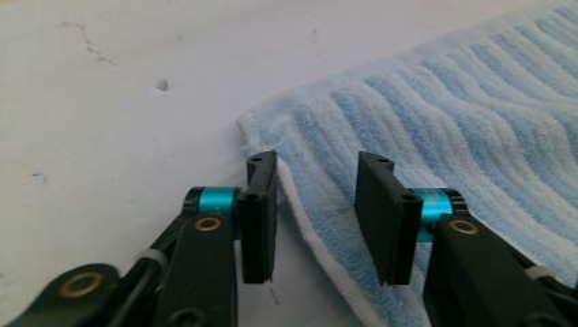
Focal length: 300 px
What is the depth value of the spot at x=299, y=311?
Approx. 9.4 cm
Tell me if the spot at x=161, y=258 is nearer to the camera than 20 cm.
Yes
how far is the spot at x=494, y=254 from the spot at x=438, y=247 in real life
Approx. 1.1 cm
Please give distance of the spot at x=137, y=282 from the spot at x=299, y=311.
Approx. 5.3 cm
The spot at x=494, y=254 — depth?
Approx. 6.2 cm
